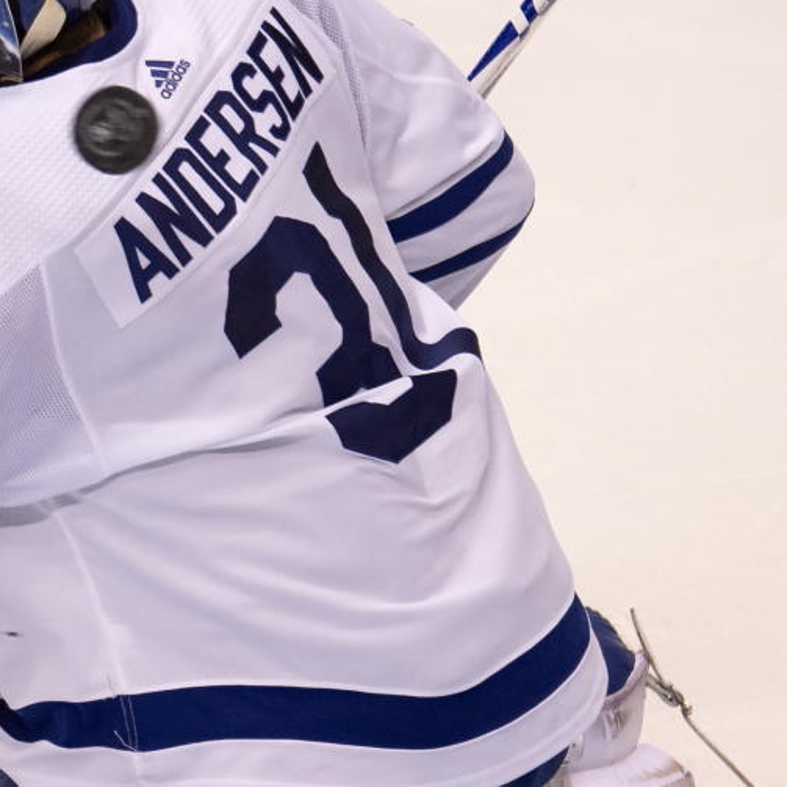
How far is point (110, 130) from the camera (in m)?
10.459
